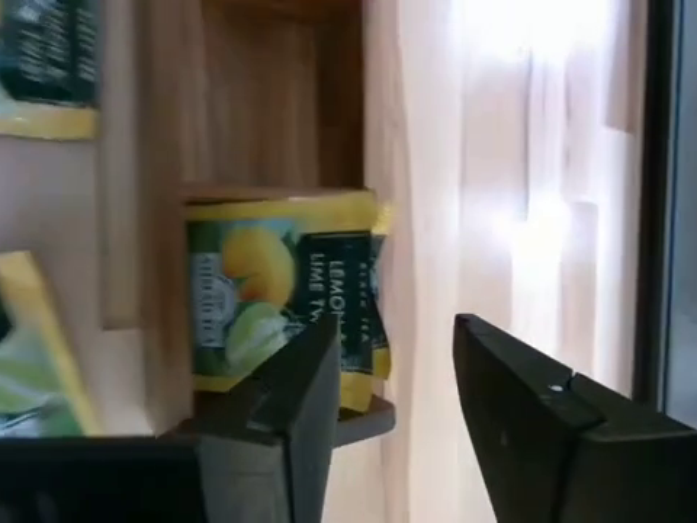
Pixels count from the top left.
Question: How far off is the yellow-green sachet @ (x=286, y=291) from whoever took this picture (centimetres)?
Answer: 15.9

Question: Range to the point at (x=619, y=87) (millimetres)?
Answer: 333

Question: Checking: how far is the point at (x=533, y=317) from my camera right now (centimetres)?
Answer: 29.9

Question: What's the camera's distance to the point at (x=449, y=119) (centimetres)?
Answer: 25.5

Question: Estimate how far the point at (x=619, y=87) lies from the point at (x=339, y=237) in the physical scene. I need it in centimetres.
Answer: 29.4

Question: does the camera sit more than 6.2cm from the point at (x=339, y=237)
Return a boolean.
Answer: true

